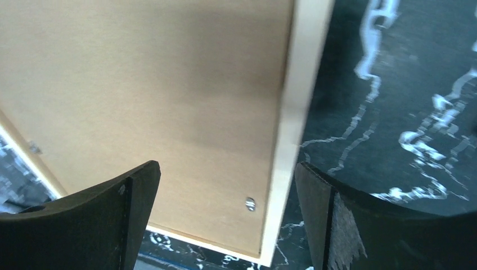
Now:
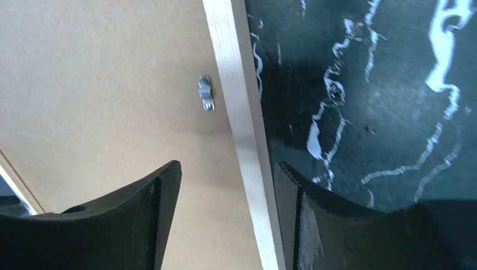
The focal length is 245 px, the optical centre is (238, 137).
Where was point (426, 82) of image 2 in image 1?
[356, 71]
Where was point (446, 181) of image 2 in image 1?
[363, 150]
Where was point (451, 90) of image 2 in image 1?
[374, 80]
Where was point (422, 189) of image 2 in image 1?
[346, 155]
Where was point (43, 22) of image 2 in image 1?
out of view
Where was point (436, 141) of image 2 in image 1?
[359, 119]
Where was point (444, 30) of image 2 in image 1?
[373, 29]
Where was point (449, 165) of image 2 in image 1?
[366, 138]
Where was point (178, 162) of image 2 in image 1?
moved
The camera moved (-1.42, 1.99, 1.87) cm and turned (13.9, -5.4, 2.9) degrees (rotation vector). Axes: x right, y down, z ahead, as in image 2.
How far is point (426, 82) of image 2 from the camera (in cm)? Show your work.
In image 1: (356, 71)
Lens distortion: small
Corrected for the turn = (356, 71) rotated by (-13.9, 5.4, -2.9) degrees = (379, 124)
Disparity in x = 379 - 426 = -47 px
Pixels from centre = 379 - 238 = 141 px
Depth = (focal length × move right - pixels from centre × move ahead) / disparity = (245 × (-1.42) - 141 × 1.87) / (-47) = (-347.9 - 263.67) / (-47) = -611.57 / (-47) = 13.0 cm
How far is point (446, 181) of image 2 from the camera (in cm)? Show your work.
In image 1: (363, 150)
Lens distortion: small
Corrected for the turn = (363, 150) rotated by (-13.9, 5.4, -2.9) degrees = (402, 206)
Disparity in x = 402 - 446 = -44 px
Pixels from centre = 402 - 238 = 164 px
Depth = (focal length × move right - pixels from centre × move ahead) / disparity = (245 × (-1.42) - 164 × 1.87) / (-44) = (-347.9 - 306.68) / (-44) = -654.58 / (-44) = 14.9 cm
